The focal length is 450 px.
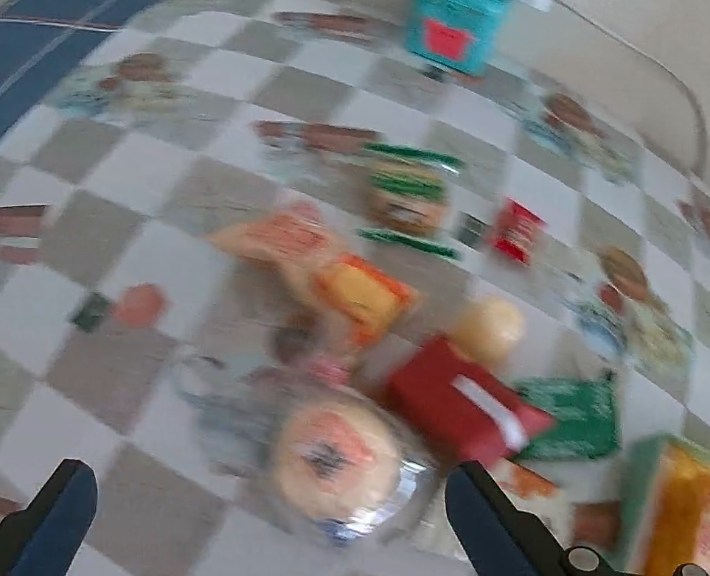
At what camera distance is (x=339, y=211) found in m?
0.287

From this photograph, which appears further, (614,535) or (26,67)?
(26,67)

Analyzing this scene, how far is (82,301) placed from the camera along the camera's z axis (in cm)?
23.5

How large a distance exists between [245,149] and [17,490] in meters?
0.265

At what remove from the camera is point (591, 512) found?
22.5cm

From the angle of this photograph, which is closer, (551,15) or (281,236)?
(281,236)

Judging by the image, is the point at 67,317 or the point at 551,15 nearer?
the point at 67,317

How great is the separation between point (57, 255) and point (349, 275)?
18.7 cm

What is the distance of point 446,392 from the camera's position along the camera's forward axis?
21.2 centimetres

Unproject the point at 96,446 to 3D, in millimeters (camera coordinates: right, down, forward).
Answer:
(-134, 83, 200)

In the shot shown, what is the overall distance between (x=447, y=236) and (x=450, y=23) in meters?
0.199

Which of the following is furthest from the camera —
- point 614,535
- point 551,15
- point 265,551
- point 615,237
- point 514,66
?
point 514,66

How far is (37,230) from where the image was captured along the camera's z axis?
0.827 feet

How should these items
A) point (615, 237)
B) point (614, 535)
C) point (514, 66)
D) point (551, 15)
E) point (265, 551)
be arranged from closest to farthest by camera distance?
point (265, 551), point (614, 535), point (615, 237), point (551, 15), point (514, 66)

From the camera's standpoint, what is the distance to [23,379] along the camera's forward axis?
207mm

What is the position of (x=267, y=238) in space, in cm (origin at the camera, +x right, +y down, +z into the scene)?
(-4.4, -2.6, 22.9)

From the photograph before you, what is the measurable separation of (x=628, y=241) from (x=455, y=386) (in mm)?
225

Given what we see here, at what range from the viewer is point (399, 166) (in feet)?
0.934

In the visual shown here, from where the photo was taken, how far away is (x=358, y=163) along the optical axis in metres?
0.309

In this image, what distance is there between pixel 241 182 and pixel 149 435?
171mm

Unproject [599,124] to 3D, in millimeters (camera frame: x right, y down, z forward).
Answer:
(249, -166, 385)

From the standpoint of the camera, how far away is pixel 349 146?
0.315 meters

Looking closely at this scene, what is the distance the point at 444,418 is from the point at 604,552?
15.2 centimetres
